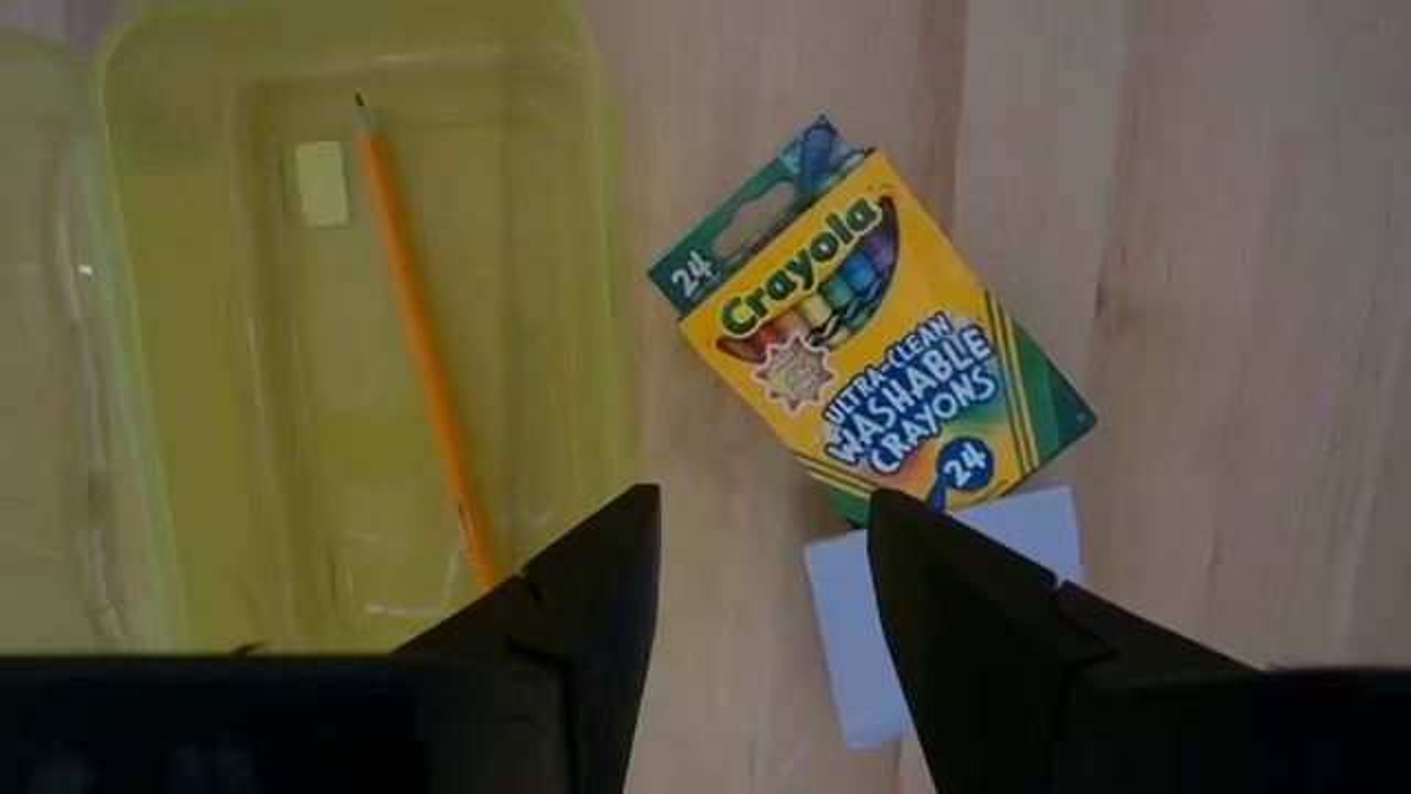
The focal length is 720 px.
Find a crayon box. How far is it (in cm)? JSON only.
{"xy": [871, 331], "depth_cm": 19.7}
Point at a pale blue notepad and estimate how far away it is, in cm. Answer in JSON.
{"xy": [856, 640], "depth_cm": 20.9}
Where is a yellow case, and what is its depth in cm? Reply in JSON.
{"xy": [334, 331], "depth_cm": 22.6}
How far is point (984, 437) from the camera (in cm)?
20.0
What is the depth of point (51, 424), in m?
0.234
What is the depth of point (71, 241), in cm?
22.6
